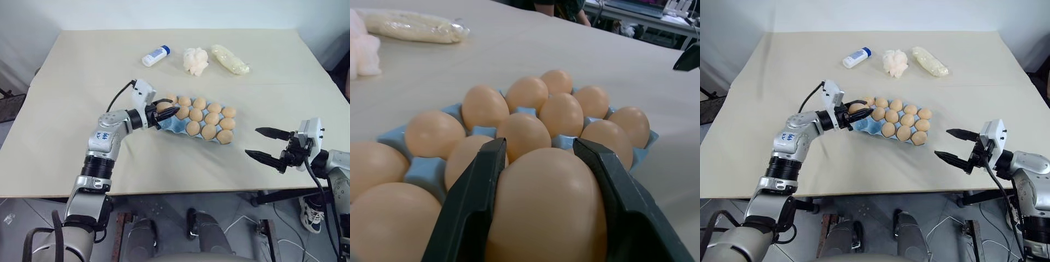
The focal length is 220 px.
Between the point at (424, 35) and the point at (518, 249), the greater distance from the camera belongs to the point at (424, 35).
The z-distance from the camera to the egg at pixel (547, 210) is 6 cm.
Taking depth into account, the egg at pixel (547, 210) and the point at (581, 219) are 1 cm apart.
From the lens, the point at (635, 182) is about 6 cm away.
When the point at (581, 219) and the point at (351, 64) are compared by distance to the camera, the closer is the point at (581, 219).
